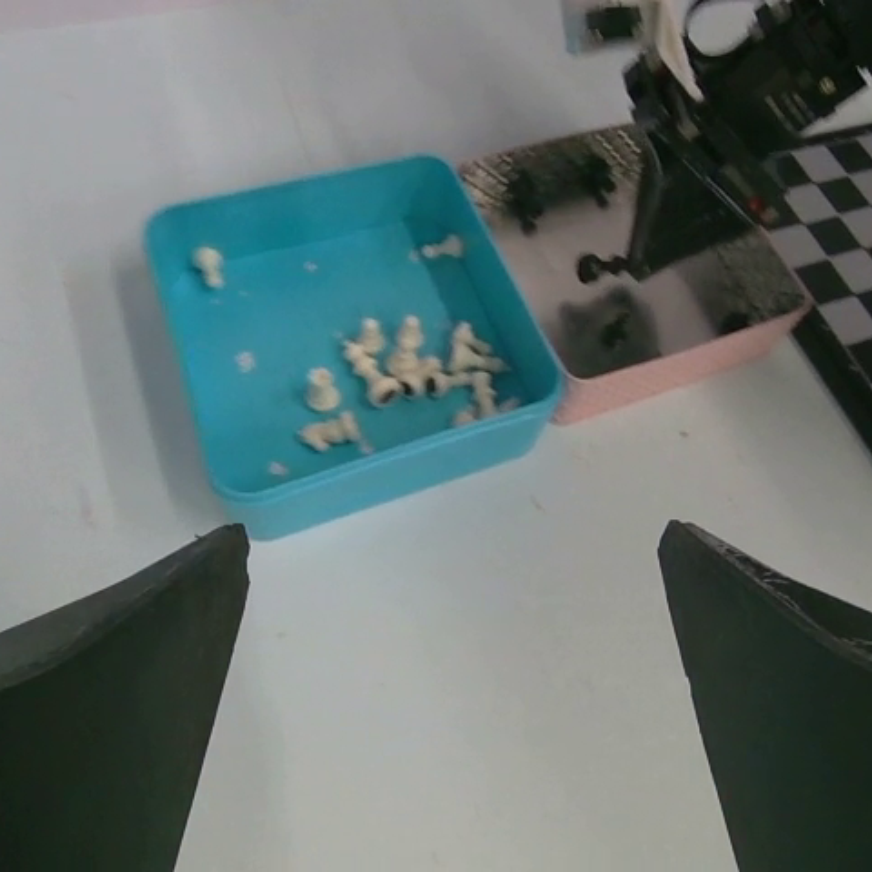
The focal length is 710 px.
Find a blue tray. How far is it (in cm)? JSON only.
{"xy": [317, 249], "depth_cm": 45.2}
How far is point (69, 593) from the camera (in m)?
0.35
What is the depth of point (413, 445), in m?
0.34
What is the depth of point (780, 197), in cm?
36.7
